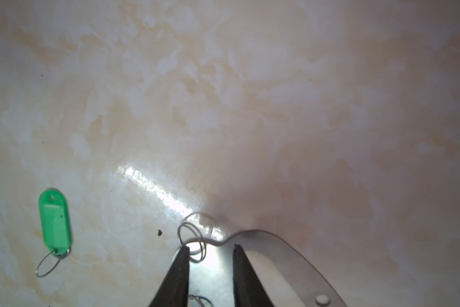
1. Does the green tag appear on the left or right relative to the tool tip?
left
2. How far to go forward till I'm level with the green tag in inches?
1.5
